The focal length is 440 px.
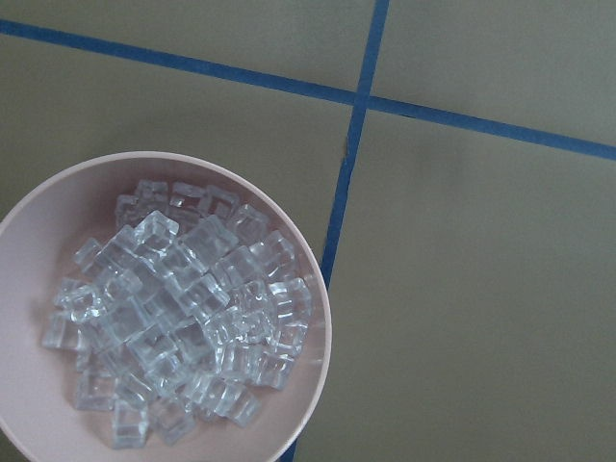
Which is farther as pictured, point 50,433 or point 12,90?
point 12,90

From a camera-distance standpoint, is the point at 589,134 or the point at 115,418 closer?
the point at 115,418

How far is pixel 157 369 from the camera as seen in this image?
29.0 centimetres

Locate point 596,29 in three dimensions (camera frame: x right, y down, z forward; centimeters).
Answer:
(21.5, -15.0, 33.2)

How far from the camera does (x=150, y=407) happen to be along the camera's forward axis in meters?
0.298

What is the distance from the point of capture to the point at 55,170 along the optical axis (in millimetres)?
333

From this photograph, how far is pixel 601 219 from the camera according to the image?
13.47 inches

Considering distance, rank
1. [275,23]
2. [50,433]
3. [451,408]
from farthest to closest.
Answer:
[451,408]
[275,23]
[50,433]

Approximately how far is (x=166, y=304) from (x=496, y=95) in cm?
28.0

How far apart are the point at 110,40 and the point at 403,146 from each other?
231 millimetres

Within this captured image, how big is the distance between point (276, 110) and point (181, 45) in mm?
84

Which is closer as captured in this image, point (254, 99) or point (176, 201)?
point (176, 201)

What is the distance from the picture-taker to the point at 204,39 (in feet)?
1.077

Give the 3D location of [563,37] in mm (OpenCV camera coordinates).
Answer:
(190, -144, 332)

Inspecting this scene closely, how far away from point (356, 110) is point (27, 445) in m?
0.299

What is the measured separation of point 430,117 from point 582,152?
12.0 cm

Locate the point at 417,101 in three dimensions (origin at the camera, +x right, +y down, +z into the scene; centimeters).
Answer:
(8.1, -9.6, 33.4)

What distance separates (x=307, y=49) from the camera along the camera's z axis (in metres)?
0.330

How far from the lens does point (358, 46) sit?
1.083 feet

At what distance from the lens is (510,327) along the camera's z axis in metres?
0.347

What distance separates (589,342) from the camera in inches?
13.74

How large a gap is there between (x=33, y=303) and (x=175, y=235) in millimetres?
102

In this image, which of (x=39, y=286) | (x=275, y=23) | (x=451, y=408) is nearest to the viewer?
(x=39, y=286)
